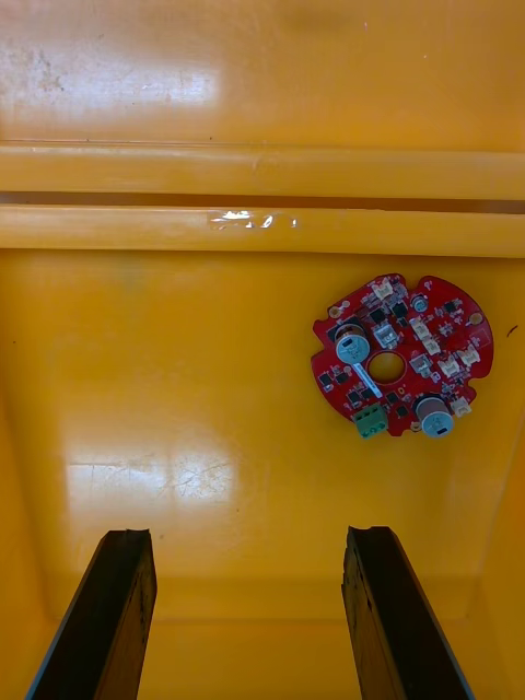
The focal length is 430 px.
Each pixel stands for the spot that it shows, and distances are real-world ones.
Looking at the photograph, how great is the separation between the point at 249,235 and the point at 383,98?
0.103 m

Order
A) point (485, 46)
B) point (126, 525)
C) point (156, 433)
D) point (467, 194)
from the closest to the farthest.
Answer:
1. point (467, 194)
2. point (485, 46)
3. point (156, 433)
4. point (126, 525)

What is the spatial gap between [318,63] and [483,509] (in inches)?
10.65

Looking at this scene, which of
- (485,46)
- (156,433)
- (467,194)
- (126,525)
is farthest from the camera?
(126,525)

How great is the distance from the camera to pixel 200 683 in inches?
10.86

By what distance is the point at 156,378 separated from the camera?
0.239 meters

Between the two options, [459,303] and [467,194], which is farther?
[459,303]

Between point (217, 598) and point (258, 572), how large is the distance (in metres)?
0.038

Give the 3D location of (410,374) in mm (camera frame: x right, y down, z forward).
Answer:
(84, 19, 229)

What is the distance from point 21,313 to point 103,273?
0.051m

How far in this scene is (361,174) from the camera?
0.142m

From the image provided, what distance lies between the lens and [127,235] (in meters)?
0.151

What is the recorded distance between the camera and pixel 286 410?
246mm

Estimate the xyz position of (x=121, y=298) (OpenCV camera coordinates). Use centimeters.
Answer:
(-6.8, -2.2, 22.4)

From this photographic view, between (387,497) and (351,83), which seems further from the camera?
(387,497)

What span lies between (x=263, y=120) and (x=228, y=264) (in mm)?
68

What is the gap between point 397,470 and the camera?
0.853 feet

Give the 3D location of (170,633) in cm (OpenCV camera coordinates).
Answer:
(-5.7, 20.6, 29.8)

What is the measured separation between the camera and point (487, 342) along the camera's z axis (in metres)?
0.216

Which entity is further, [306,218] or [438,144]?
[438,144]

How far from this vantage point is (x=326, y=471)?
0.260 meters

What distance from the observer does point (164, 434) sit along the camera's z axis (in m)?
0.252

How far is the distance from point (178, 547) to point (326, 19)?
0.302m
